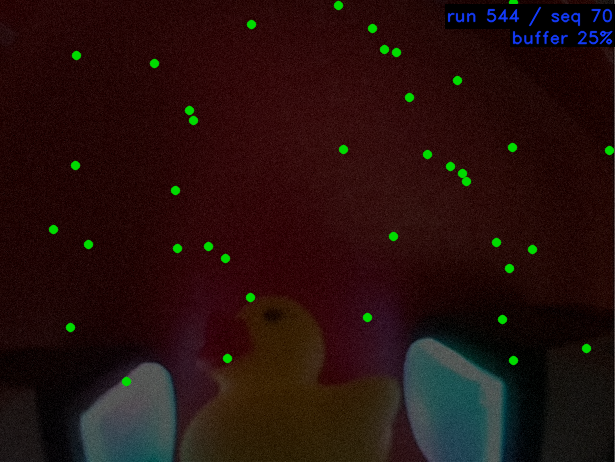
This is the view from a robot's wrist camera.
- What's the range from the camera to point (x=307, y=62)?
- The distance from the camera to point (x=307, y=62) is 71 mm.
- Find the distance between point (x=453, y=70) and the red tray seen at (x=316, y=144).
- The actual distance between point (x=453, y=70) and the red tray seen at (x=316, y=144) is close to 37 mm.
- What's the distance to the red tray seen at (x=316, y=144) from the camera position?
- The picture puts the red tray seen at (x=316, y=144) at a depth of 72 mm.
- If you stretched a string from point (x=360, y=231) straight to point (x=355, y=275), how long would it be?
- Between point (x=360, y=231) and point (x=355, y=275), the distance is 10 mm.
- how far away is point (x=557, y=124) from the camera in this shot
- Point (x=557, y=124) is at a depth of 71 mm.
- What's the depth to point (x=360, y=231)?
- In camera coordinates, point (x=360, y=231) has a depth of 72 mm.
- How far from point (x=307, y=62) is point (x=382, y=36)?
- The 3D distance between point (x=382, y=36) and point (x=307, y=62) comes to 19 mm.
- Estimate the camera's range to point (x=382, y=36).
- In camera coordinates, point (x=382, y=36) has a depth of 71 mm.
